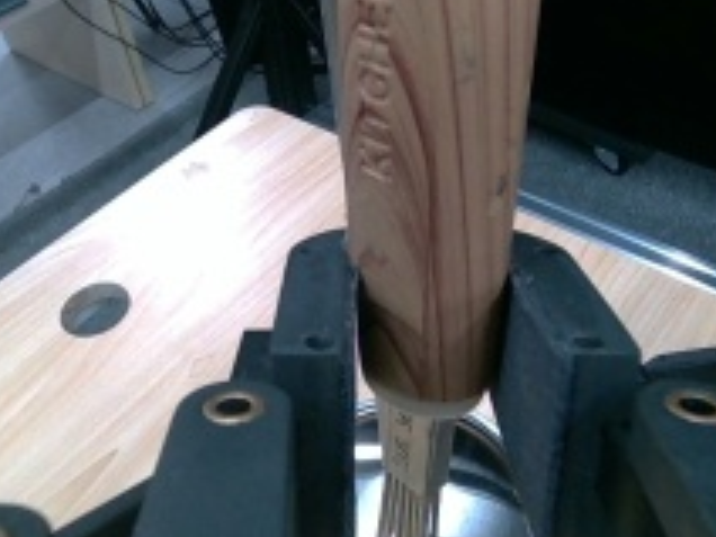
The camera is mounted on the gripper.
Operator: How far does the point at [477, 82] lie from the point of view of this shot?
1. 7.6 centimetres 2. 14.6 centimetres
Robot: 1
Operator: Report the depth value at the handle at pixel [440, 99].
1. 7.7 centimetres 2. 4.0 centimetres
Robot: 1
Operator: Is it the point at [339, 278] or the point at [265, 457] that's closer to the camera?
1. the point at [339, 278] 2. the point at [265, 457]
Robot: 2
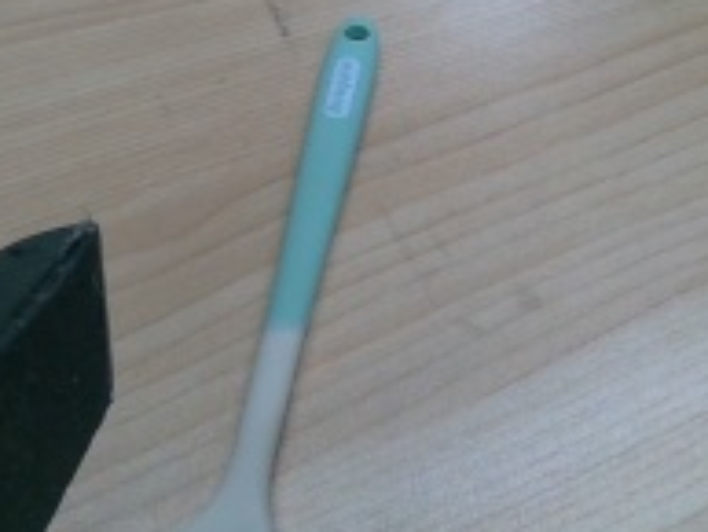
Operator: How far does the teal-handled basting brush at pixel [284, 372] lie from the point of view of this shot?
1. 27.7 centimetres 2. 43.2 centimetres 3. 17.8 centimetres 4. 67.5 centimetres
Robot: 3
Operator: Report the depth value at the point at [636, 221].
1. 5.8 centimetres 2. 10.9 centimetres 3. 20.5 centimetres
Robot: 3
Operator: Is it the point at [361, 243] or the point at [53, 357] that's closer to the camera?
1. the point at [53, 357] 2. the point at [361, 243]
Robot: 1
